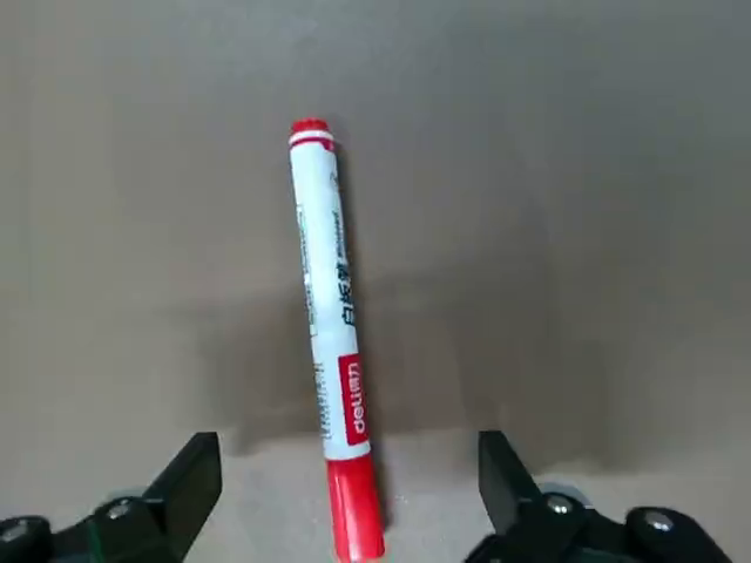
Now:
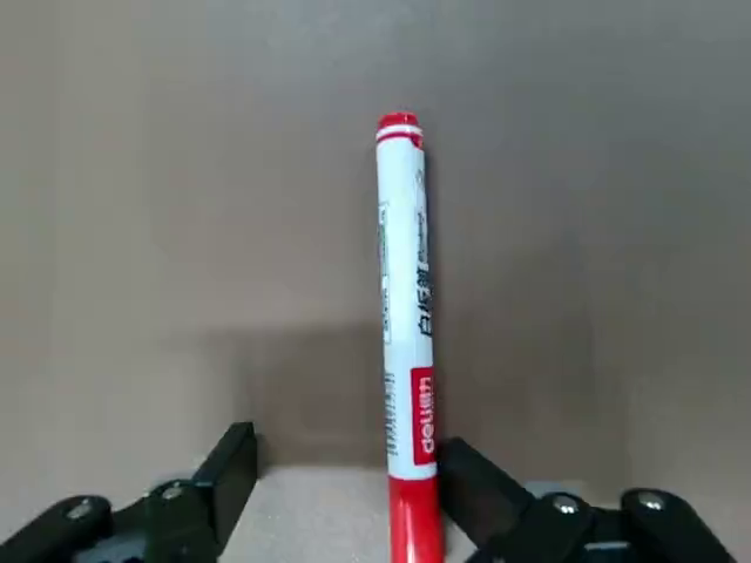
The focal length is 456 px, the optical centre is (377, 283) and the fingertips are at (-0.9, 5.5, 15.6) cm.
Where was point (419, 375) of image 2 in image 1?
[347, 362]
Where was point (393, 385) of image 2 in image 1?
[322, 374]
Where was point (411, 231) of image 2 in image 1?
[327, 230]
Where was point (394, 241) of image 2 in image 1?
[312, 240]
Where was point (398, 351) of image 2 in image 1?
[324, 342]
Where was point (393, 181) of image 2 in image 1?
[306, 184]
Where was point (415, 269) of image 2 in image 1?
[335, 264]
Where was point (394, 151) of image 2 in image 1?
[306, 156]
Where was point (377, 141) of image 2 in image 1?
[290, 146]
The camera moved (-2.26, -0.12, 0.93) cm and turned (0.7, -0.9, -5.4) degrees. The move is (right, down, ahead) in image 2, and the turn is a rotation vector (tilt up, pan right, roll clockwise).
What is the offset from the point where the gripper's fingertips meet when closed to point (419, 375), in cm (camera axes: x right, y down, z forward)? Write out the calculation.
In image 1: (347, 362)
Lens distortion: small
Without the rotation = (347, 362) rotated by (-0.7, 0.9, 5.4) degrees = (347, 365)
Disparity in x = 347 - 419 = -72 px
Pixels from centre = 347 - 377 = -30 px
Depth = (focal length · move right - pixels from centre · move ahead) / disparity = (456 · (-2.26) - (-30) · 0.93) / (-72) = (-1030.56 - (-27.9)) / (-72) = -1002.66 / (-72) = 13.9 cm
Right of the camera = (x - centre x) · depth / focal length = (419 - 377) · 13.9 / 456 = 1.3 cm
Down from the camera = (y - centre y) · depth / focal length = (375 - 283) · 13.9 / 456 = 2.8 cm
From the fingertips = (right, down, depth) - fingertips = (1.3, 2.8, 13.9) - (-0.9, 5.5, 15.6) = (2.2, -2.7, -1.7) cm
Would the fingertips close on that exact spot? no
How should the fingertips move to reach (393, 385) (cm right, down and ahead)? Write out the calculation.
In image 1: (322, 374)
Lens distortion: small
Without the rotation = (322, 374) rotated by (-0.7, 0.9, 5.4) degrees = (321, 374)
Disparity in x = 321 - 393 = -72 px
Pixels from centre = 321 - 377 = -56 px
Depth = (focal length · move right - pixels from centre · move ahead) / disparity = (456 · (-2.26) - (-56) · 0.93) / (-72) = (-1030.56 - (-52.08)) / (-72) = -978.48 / (-72) = 13.6 cm
Right of the camera = (x - centre x) · depth / focal length = (393 - 377) · 13.6 / 456 = 0.5 cm
Down from the camera = (y - centre y) · depth / focal length = (385 - 283) · 13.6 / 456 = 3.0 cm
From the fingertips = (right, down, depth) - fingertips = (0.5, 3.0, 13.6) - (-0.9, 5.5, 15.6) = (1.4, -2.5, -2.0) cm
Would the fingertips close on that exact spot? no
